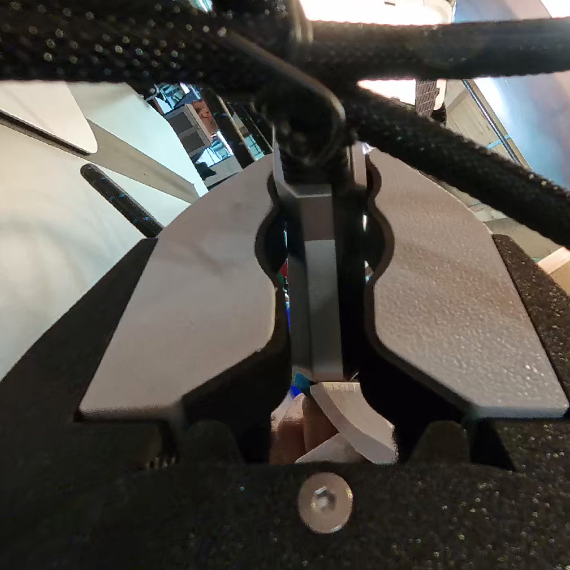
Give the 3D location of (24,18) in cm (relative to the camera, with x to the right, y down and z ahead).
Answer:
(-2.6, -2.6, 4.3)

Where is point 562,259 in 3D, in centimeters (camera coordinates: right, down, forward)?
(121.5, -11.7, 189.1)

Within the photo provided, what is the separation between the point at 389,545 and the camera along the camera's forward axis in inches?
2.04

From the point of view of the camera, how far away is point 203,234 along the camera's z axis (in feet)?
0.315

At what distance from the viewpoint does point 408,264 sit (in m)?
0.086

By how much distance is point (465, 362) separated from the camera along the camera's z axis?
7.0 centimetres

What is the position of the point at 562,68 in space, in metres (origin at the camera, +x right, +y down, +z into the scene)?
(0.041, -0.031, 0.058)

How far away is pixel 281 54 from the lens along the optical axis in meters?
0.064

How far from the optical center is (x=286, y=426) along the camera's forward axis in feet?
0.997

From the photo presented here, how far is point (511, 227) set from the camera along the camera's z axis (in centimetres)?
464.9

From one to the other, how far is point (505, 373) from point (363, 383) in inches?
0.94

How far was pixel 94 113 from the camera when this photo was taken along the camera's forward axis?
36.3cm

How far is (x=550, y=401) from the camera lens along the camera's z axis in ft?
0.213
